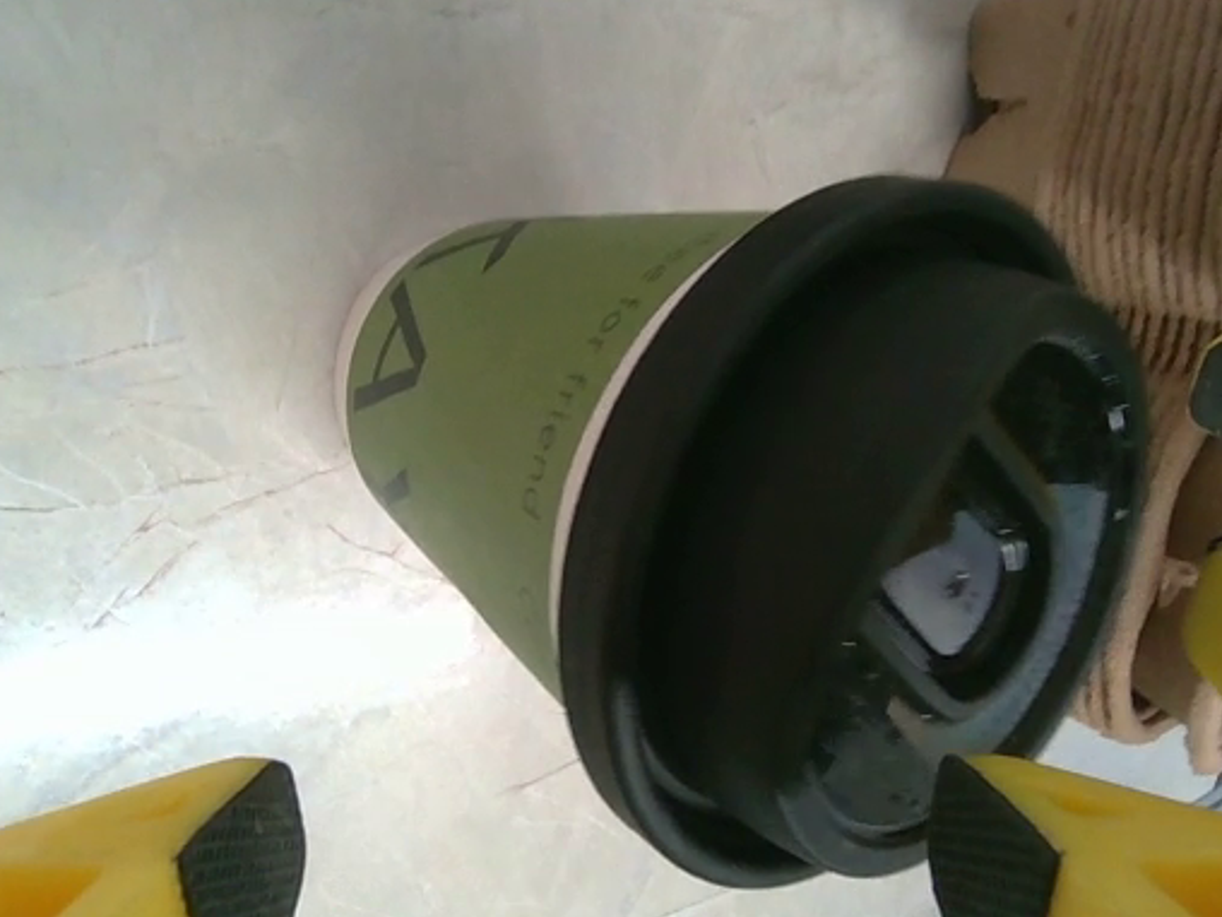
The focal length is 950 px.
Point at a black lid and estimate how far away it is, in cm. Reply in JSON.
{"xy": [852, 528], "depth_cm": 8.4}
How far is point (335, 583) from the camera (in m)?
0.19
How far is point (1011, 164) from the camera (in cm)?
24.7
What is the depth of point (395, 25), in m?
0.17
